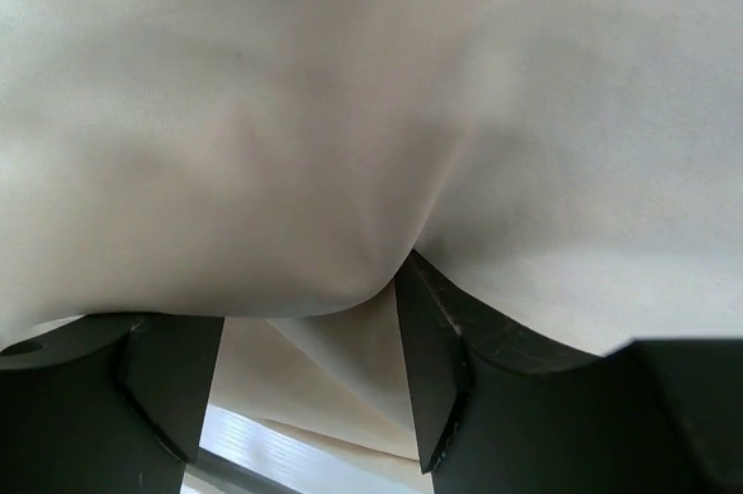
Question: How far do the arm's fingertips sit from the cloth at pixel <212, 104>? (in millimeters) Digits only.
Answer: 54

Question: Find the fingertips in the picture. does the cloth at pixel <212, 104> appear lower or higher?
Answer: higher

